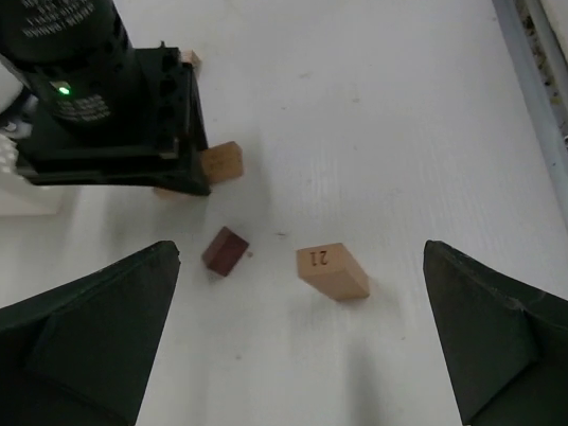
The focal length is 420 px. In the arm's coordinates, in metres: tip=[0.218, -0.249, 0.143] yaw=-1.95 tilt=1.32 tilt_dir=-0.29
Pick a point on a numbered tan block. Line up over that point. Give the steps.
Numbered tan block: at (327, 268)
Where the gripper would land: (373, 309)
Gap right in the picture ≈ -0.006 m
Gap up in the picture ≈ 0.007 m
Picture right, in the arm's axes = (cos(yaw), sin(yaw)) = (cos(-1.95), sin(-1.95)) = (-0.370, -0.929)
Picture up, in the arm's axes = (-sin(yaw), cos(yaw)) = (0.929, -0.370)
Move = gap right × picture right + gap up × picture up = -0.006 × (-0.370, -0.929) + 0.007 × (0.929, -0.370) = (0.009, 0.003) m
Target = tip + move = (0.218, -0.249) + (0.009, 0.003) = (0.227, -0.246) m
Length of the move = √(0.009² + 0.003²) = 0.009 m
Lined up to begin with (within 0.02 m)? 0.009 < 0.02, so yes
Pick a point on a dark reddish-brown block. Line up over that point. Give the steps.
Dark reddish-brown block: at (229, 247)
Where the gripper would land: (373, 309)
Gap right in the picture ≈ -0.094 m
Gap up in the picture ≈ 0.044 m
Picture right, in the arm's axes = (cos(yaw), sin(yaw)) = (cos(-1.95), sin(-1.95)) = (-0.370, -0.929)
Picture up, in the arm's axes = (-sin(yaw), cos(yaw)) = (0.929, -0.370)
Move = gap right × picture right + gap up × picture up = -0.094 × (-0.370, -0.929) + 0.044 × (0.929, -0.370) = (0.076, 0.071) m
Target = tip + move = (0.218, -0.249) + (0.076, 0.071) = (0.294, -0.178) m
Length of the move = √(0.076² + 0.071²) = 0.104 m
Lined up to begin with (within 0.02 m)? 0.104 ≥ 0.02, so no
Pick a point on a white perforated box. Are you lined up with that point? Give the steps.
White perforated box: at (0, 194)
Where the gripper would land: (373, 309)
Gap right in the picture ≈ -0.285 m
Gap up in the picture ≈ 0.096 m
Picture right, in the arm's axes = (cos(yaw), sin(yaw)) = (cos(-1.95), sin(-1.95)) = (-0.370, -0.929)
Picture up, in the arm's axes = (-sin(yaw), cos(yaw)) = (0.929, -0.370)
Move = gap right × picture right + gap up × picture up = -0.285 × (-0.370, -0.929) + 0.096 × (0.929, -0.370) = (0.195, 0.229) m
Target = tip + move = (0.218, -0.249) + (0.195, 0.229) = (0.413, -0.020) m
Length of the move = √(0.195² + 0.229²) = 0.301 m
Lined up (within 0.02 m)? 0.301 ≥ 0.02, so no
